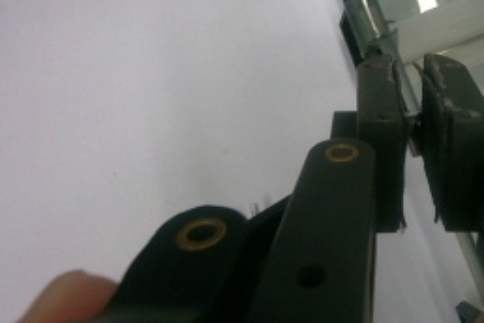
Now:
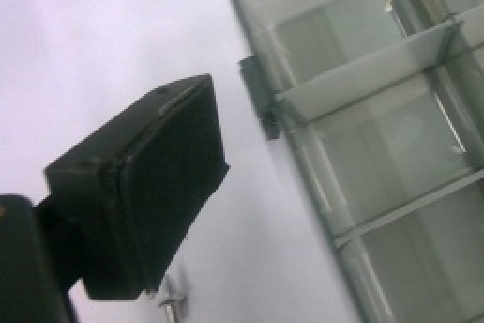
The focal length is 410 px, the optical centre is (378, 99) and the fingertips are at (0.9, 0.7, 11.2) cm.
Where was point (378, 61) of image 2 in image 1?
out of view
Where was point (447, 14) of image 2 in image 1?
out of view
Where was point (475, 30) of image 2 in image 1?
out of view
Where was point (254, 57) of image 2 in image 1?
out of view
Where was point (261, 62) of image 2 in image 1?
out of view
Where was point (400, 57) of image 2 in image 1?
out of view
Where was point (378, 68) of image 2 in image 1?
[481, 10]
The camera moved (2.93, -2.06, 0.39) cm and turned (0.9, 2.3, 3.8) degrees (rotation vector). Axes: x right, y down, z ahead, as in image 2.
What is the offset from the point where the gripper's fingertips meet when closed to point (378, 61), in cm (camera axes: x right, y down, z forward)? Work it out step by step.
In image 1: out of view, so can't triangulate
Depth ~ 13.8 cm
Right of the camera = (x - centre x) * depth / focal length = (378 - 378) * 13.8 / 410 = 0.0 cm
Down from the camera = (y - centre y) * depth / focal length = (61 - 99) * 13.8 / 410 = -1.3 cm
Offset = (right, down, depth) - fingertips = (0.0, -1.3, 13.8) - (0.9, 0.7, 11.2) = (-0.9, -2.0, 2.6) cm
Between the fingers? no
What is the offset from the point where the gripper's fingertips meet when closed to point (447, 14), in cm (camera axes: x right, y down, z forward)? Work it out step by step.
In image 1: out of view, so can't triangulate
Depth ~ 13.7 cm
Right of the camera = (x - centre x) * depth / focal length = (447 - 378) * 13.7 / 410 = 2.3 cm
Down from the camera = (y - centre y) * depth / focal length = (14 - 99) * 13.7 / 410 = -2.8 cm
Offset = (right, down, depth) - fingertips = (2.3, -2.8, 13.7) - (0.9, 0.7, 11.2) = (1.4, -3.5, 2.5) cm
Between the fingers? no
